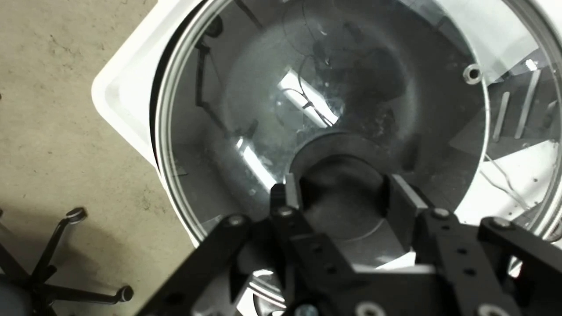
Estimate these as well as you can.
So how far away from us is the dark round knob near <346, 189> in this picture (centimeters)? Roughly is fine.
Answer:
About 16 cm.
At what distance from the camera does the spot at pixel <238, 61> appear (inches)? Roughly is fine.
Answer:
Estimated at 10 in.
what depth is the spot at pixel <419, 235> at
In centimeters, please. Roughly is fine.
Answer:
About 13 cm.
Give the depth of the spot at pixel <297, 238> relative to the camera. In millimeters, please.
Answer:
104 mm from the camera.
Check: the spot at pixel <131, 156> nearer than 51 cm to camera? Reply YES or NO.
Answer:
NO
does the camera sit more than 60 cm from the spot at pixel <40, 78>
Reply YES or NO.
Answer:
YES
